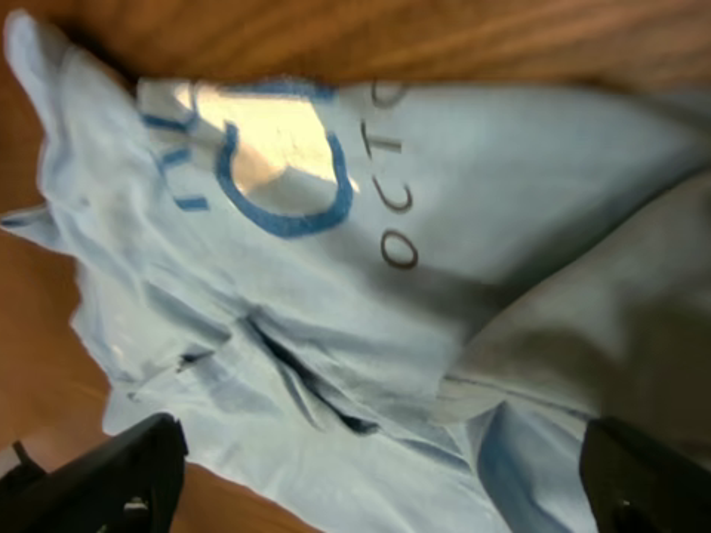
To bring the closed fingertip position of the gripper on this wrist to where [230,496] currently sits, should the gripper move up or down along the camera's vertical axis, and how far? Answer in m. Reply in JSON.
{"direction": "down", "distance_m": 0.131}

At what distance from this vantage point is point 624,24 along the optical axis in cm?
10.7

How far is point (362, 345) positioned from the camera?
0.604ft

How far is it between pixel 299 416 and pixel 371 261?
93 mm

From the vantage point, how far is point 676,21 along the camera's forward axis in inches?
3.96

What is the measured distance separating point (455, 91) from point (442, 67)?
0.010 meters

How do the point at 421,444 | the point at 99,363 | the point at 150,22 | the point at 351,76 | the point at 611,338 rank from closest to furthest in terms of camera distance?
1. the point at 611,338
2. the point at 351,76
3. the point at 421,444
4. the point at 150,22
5. the point at 99,363

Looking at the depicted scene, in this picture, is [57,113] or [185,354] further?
[185,354]

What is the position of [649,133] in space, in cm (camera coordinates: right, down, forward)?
(6.7, -3.0, 10.5)

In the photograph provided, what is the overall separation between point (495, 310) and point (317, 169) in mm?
75

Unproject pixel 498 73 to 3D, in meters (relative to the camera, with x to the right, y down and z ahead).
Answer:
(0.039, -0.053, 0.128)

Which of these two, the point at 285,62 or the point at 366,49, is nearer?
the point at 366,49

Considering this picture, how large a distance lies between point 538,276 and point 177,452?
0.326ft

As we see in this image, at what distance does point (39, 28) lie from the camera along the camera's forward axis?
22.1 cm

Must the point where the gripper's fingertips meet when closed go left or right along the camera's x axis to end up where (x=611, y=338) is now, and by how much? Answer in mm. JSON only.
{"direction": "right", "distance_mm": 51}

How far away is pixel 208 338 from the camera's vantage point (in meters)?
0.262

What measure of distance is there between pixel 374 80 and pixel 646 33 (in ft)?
0.253

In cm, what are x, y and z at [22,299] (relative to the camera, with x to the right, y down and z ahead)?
(-31.7, 3.2, 47.5)

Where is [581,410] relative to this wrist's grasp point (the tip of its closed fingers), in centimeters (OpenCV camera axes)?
(4.6, -0.2, 1.1)

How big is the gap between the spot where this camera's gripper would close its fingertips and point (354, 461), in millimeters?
143

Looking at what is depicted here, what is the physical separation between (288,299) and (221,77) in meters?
0.093

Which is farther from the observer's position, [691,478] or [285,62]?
[285,62]

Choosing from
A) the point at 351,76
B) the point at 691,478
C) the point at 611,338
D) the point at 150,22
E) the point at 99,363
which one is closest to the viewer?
the point at 691,478

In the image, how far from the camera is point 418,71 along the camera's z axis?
142mm

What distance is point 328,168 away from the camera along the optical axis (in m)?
0.162

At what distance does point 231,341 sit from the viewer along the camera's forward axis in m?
0.231

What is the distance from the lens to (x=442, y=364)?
0.163 meters
